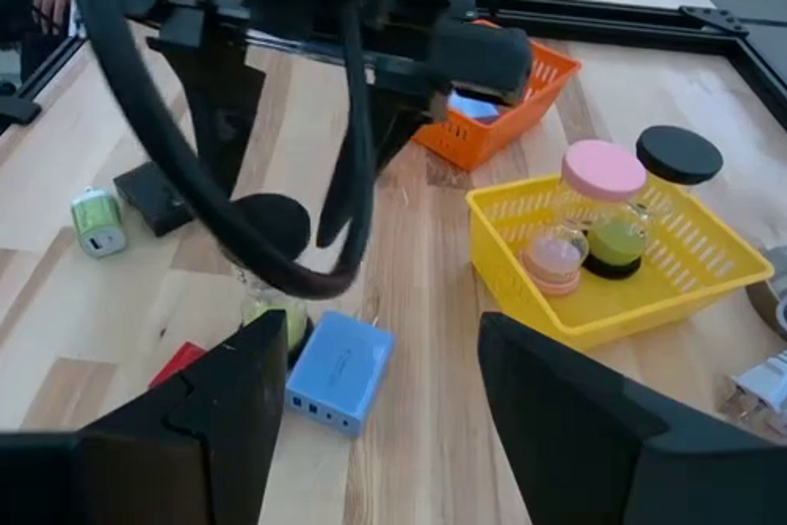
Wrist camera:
Query: If a tool sweeps the adapter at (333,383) rightward in the camera image, does the adapter get closer to the pink lid at (602,170)?
A. yes
B. no
Result: A
Query: Between the adapter and the pink lid at (602,170), which would max() with key set to pixel x return, the pink lid at (602,170) or the adapter?
A. the adapter
B. the pink lid
Result: B
Query: The black lid at (678,155) lands on which side, left or right, if the image is flipped side-to-side?
A. right
B. left
Result: B
Query: Viewed upside down, would the adapter look lower in the photo than the black lid at (678,155)?
A. yes
B. no
Result: B
Query: Should someone behind the camera, looking the same way, grab the yellow basket at (703,264) with their left or right hand if they want to reach across their body?
A. right
B. left
Result: B
